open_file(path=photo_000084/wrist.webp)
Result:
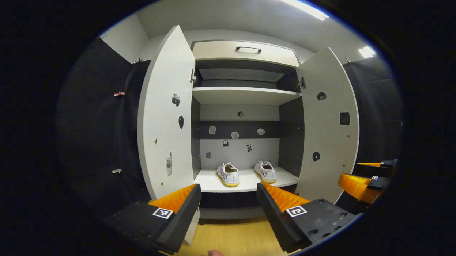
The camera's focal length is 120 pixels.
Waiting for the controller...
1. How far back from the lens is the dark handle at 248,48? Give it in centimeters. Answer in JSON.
{"result_cm": 41.0}
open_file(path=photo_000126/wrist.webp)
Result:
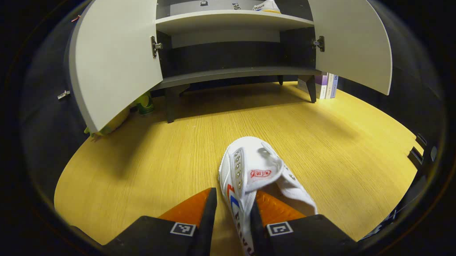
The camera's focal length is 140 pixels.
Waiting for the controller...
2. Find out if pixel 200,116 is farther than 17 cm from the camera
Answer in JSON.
{"result": true}
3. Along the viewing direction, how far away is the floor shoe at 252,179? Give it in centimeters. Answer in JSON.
{"result_cm": 15.5}
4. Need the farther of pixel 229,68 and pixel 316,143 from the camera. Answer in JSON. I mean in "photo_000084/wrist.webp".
{"result": "pixel 229,68"}
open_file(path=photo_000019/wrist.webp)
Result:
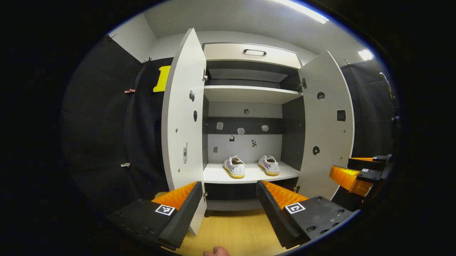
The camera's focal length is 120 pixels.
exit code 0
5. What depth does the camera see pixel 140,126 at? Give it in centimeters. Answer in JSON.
{"result_cm": 78.1}
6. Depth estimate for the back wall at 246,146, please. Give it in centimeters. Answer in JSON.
{"result_cm": 71.2}
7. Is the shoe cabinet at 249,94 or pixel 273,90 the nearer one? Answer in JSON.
{"result": "pixel 273,90"}
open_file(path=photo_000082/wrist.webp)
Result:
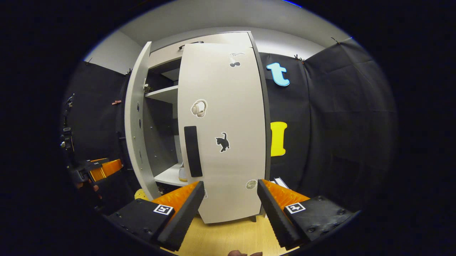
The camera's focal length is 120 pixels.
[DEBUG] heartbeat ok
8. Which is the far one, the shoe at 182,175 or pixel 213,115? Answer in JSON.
{"result": "shoe at 182,175"}
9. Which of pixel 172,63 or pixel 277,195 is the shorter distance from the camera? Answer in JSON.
{"result": "pixel 277,195"}
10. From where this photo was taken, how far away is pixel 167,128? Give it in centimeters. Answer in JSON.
{"result_cm": 61.0}
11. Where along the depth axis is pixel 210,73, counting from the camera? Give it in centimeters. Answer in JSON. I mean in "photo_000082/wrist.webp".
{"result_cm": 31.1}
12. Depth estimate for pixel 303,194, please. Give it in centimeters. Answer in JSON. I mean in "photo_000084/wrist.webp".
{"result_cm": 34.4}
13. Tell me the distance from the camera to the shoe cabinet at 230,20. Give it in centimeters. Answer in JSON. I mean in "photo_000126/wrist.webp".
{"result_cm": 29.6}
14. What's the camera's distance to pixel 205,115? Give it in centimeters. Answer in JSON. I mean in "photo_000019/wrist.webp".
{"result_cm": 62.1}
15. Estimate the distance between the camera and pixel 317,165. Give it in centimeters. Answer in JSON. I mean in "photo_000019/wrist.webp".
{"result_cm": 32.5}
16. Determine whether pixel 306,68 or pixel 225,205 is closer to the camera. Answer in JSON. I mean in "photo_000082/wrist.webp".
{"result": "pixel 225,205"}
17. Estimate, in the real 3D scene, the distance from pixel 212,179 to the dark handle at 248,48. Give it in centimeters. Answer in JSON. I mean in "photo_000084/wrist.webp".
{"result_cm": 72.6}
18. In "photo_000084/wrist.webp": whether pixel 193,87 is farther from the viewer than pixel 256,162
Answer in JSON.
{"result": false}
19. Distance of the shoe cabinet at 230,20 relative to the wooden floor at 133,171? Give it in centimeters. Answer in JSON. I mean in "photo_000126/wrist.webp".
{"result_cm": 50.4}
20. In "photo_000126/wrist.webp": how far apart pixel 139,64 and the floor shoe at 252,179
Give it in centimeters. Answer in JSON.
{"result_cm": 28.0}
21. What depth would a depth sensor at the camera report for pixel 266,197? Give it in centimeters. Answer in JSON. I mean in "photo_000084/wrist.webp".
{"result_cm": 10.0}
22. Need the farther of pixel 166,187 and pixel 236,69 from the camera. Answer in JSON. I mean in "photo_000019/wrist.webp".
{"result": "pixel 166,187"}
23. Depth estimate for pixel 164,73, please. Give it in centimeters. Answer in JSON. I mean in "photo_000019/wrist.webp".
{"result_cm": 85.0}
